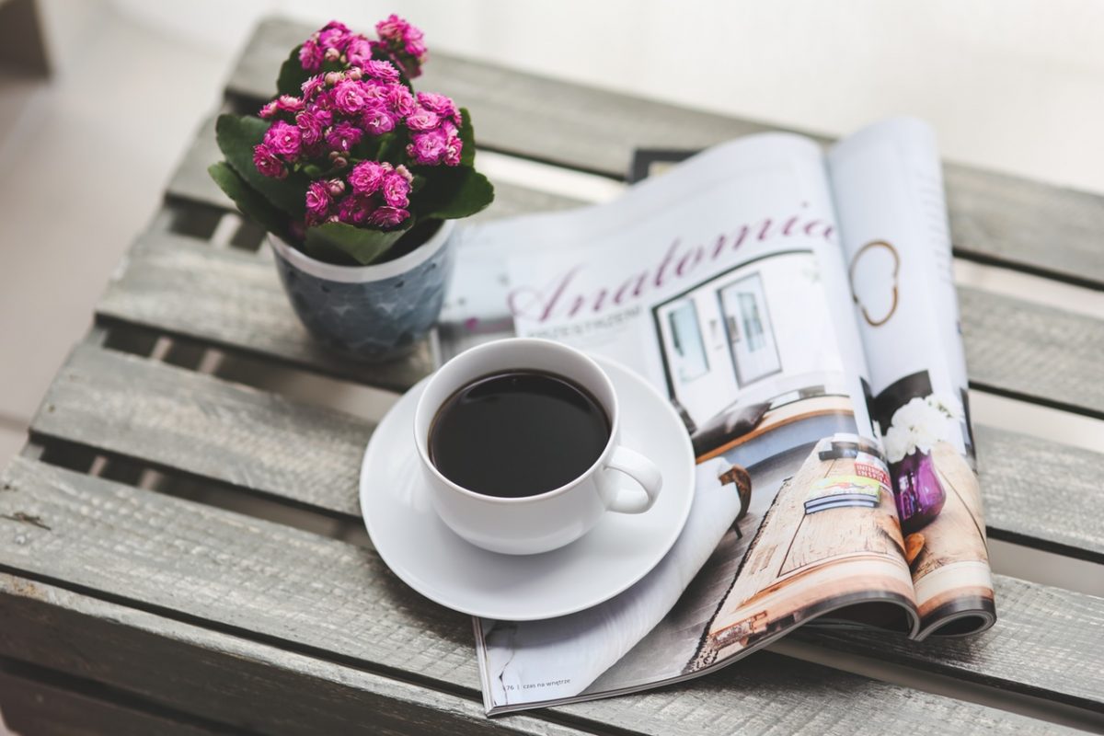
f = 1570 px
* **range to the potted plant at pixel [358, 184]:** 28.3 in
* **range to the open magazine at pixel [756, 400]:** 30.7 in
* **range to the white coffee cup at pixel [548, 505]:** 27.6 in
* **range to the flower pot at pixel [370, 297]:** 30.6 in
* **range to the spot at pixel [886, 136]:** 34.1 in
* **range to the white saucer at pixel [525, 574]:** 29.1 in
